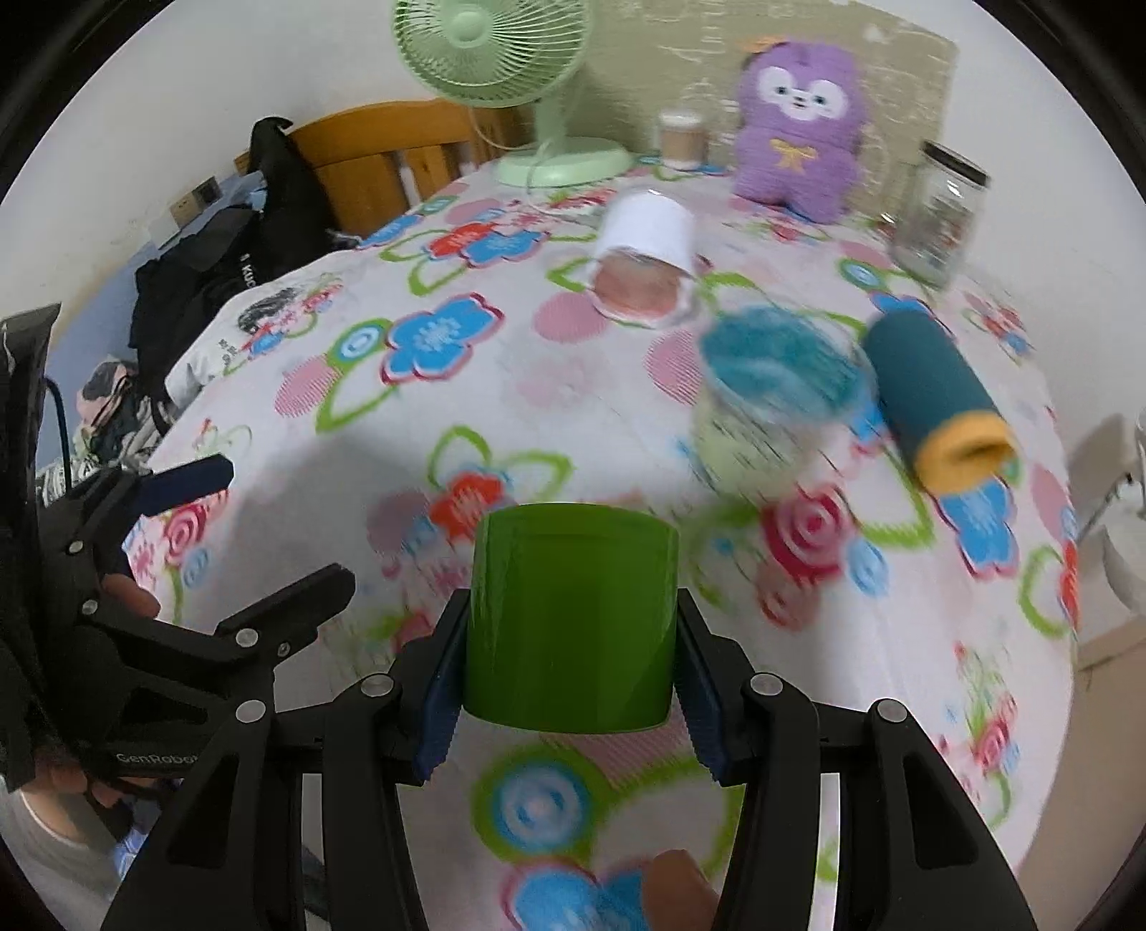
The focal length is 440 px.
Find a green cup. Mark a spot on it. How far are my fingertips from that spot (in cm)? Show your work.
Where the fingertips would meet: at (573, 610), depth ≈ 12.9 cm
Green cup: at (571, 642), depth ≈ 8.3 cm
Ahead = object depth - fingertip depth = 8.3 - 12.9 = -4.6 cm
Right of the fingertips ≈ -0.1 cm
Down from the fingertips ≈ -0.6 cm
Distance = √(ahead² + right² + down²) = √((-4.6)² + (-0.1)² + (-0.6)²) = 4.6 cm
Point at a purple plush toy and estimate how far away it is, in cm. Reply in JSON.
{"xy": [817, 169], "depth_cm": 29.9}
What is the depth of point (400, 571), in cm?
19.9
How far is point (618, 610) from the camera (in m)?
0.087
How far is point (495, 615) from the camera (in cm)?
8.8
